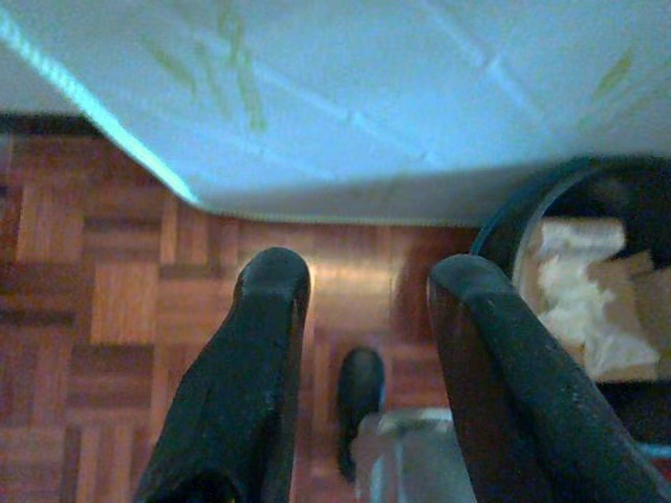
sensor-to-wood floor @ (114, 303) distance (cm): 64.2
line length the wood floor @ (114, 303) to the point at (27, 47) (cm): 49.5
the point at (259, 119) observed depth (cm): 29.4
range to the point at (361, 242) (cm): 65.4
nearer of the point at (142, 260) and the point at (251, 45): point at (251, 45)
